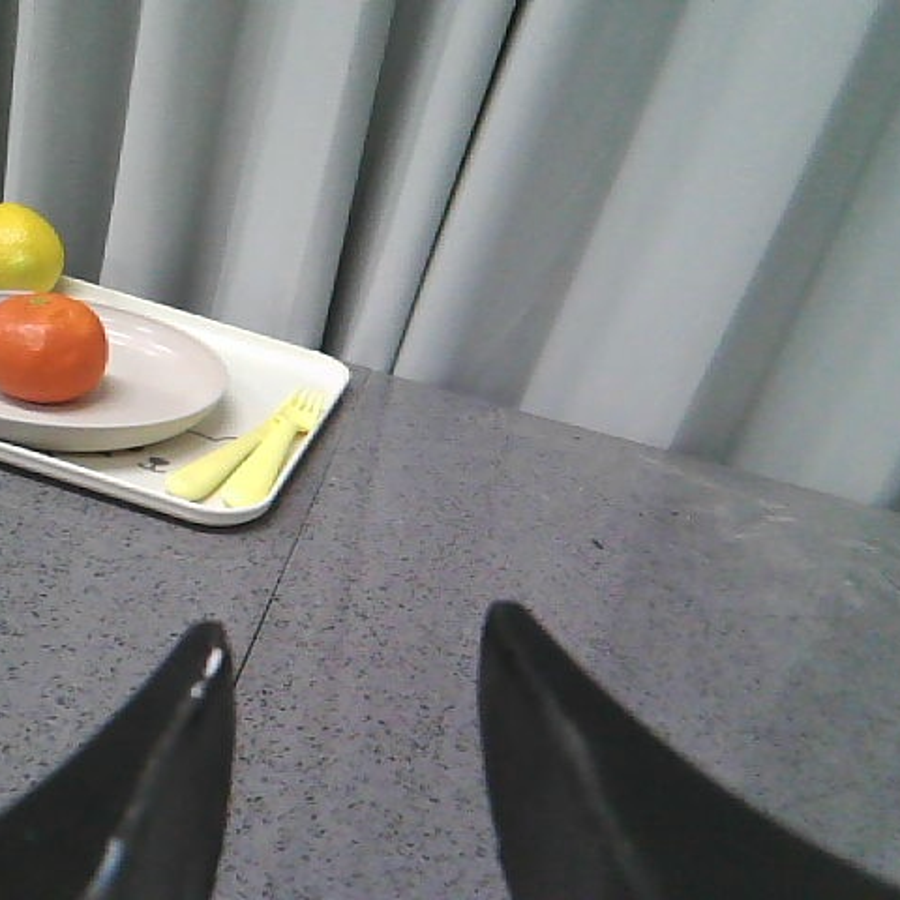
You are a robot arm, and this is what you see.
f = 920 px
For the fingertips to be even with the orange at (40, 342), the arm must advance 40 centimeters.
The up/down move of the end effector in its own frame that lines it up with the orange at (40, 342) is 6 centimeters down.
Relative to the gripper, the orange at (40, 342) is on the left.
